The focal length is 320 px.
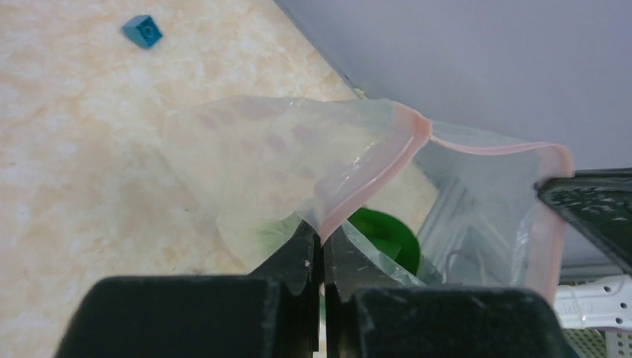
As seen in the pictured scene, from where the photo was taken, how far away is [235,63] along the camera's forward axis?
1.680 feet

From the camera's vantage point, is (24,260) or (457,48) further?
(457,48)

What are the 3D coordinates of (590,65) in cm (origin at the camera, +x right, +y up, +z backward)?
(36.5, 15.4, -43.1)

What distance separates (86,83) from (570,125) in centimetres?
68.6

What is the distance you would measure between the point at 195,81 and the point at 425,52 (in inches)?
14.97

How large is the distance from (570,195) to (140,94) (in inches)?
18.37

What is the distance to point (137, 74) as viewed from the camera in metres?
0.430

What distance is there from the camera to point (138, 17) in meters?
0.435

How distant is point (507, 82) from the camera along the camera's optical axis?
505 mm

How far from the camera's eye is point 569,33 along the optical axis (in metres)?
0.424

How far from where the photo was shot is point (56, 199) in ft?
1.138

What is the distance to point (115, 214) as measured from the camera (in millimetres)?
370

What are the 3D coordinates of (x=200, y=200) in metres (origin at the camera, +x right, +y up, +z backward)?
(-0.159, -0.028, -0.421)

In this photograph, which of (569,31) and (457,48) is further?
(457,48)

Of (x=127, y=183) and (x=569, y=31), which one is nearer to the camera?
(x=127, y=183)

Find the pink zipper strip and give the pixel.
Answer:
[373, 186]

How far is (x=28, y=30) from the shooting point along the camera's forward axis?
383 mm

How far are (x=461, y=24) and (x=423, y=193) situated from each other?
301 mm
